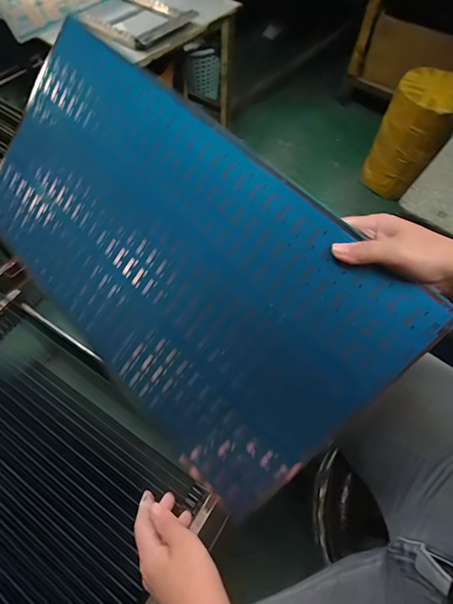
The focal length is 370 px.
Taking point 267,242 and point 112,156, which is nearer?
point 267,242

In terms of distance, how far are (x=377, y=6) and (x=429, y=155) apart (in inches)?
18.84

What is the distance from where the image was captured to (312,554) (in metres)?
0.667

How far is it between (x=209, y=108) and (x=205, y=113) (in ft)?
0.064

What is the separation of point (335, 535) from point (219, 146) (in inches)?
20.26

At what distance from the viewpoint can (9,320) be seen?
67.4 cm

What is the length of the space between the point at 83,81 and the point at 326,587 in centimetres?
67.6

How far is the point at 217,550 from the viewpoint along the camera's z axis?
0.658 meters

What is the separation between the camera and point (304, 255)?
0.362 metres

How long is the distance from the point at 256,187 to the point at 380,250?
0.442ft

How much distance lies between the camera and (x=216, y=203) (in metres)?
0.391

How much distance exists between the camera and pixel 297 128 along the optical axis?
151.4 cm

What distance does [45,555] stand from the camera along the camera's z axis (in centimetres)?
52.1

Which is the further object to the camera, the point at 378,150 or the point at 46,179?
the point at 378,150

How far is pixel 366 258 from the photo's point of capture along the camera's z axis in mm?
329

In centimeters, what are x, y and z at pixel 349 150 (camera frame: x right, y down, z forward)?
(50.7, -63.2, 149.7)

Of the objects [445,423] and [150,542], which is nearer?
[150,542]

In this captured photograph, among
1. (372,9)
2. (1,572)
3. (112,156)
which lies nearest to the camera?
(112,156)

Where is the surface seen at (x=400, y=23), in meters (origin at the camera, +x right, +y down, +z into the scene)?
(0.636, -1.025, 1.308)

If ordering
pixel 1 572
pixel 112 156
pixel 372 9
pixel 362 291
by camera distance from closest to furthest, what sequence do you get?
pixel 362 291 → pixel 112 156 → pixel 1 572 → pixel 372 9

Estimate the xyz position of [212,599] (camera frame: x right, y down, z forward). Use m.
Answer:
(-0.013, 0.248, 0.323)

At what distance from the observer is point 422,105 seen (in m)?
1.011

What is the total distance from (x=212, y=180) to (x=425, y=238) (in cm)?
21.4
